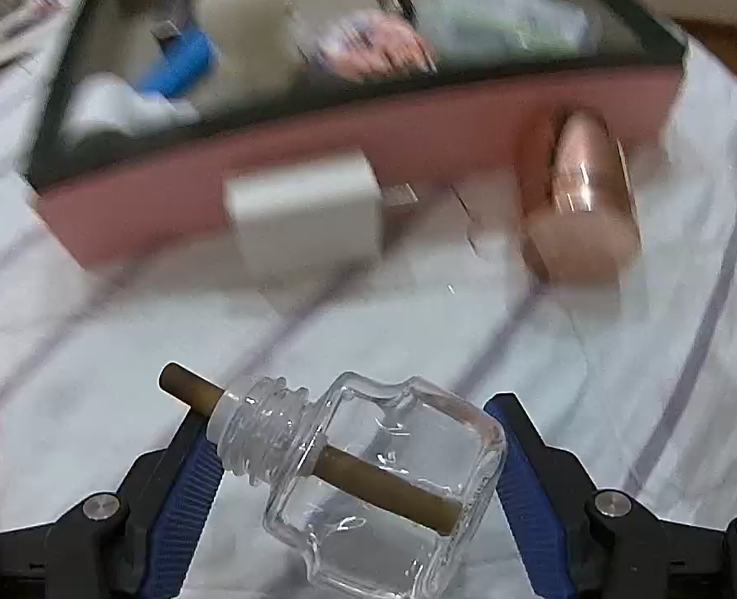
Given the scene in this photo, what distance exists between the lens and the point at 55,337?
6.90 inches

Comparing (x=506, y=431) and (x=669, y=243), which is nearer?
(x=506, y=431)

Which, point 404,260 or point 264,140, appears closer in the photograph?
point 264,140

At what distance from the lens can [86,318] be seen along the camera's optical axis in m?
0.180

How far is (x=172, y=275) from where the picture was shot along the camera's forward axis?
0.620ft

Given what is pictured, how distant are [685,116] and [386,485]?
0.257m

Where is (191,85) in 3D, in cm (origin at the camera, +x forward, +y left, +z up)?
(24.0, 9.3, 11.2)

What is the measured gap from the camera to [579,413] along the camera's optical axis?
15.7 centimetres

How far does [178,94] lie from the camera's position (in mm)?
237

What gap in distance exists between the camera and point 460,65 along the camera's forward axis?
0.537 ft

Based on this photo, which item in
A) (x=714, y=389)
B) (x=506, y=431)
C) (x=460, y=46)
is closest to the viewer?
(x=506, y=431)

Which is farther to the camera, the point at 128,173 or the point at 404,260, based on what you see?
the point at 404,260

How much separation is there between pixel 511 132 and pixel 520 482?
14.5 centimetres

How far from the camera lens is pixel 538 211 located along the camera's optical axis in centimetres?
16.5

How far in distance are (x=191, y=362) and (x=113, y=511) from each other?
0.334 feet

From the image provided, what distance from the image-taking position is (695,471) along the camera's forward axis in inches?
5.61

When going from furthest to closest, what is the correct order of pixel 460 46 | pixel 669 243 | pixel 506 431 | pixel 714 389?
pixel 460 46 → pixel 669 243 → pixel 714 389 → pixel 506 431

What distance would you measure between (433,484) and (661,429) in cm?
10.2

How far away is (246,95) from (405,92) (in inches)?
3.56

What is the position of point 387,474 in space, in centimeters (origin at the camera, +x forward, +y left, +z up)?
(9.5, -0.4, -3.4)

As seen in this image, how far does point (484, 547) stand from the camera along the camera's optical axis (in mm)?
138

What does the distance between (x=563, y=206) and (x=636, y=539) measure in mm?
119

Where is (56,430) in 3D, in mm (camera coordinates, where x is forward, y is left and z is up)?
(157, 112, -49)
